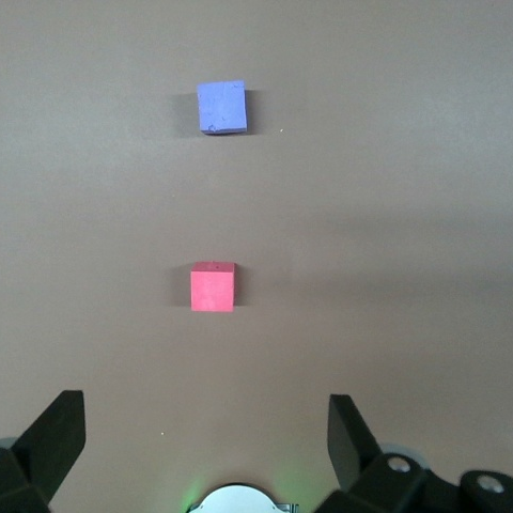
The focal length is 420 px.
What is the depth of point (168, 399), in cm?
68.8
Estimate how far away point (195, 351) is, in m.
0.669
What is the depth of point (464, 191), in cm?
60.7
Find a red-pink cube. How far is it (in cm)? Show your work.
Location: (212, 277)
Edge pixels: (191, 286), (233, 286)
Apparent span = 233 - 191 = 42 px
Real span ≈ 5.9 cm
Depth = focal length · real span / apparent span = 420 · 5.9 / 42 = 59.0 cm
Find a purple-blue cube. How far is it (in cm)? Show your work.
Location: (221, 98)
Edge pixels: (220, 83), (224, 133)
Apparent span = √((224 - 220)² + (133 - 83)²) = 50 px
Real span ≈ 6.3 cm
Depth = focal length · real span / apparent span = 420 · 6.3 / 50 = 52.9 cm
